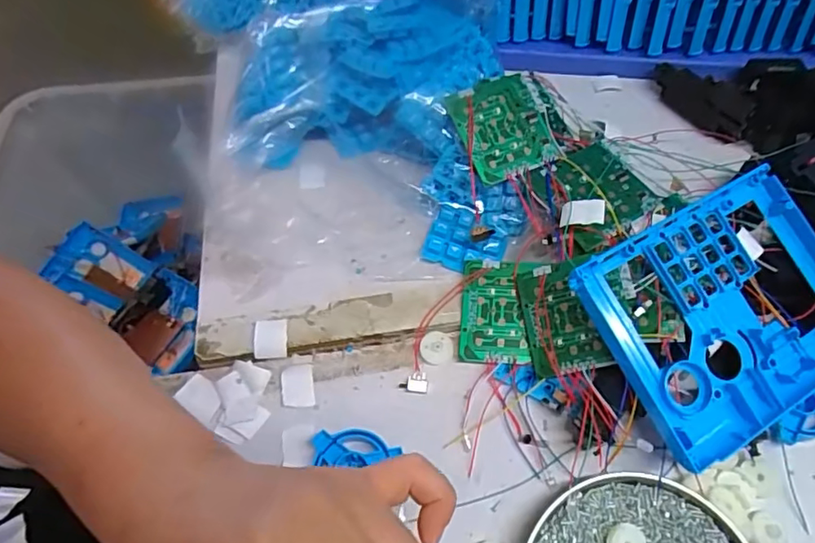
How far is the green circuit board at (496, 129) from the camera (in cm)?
40.0
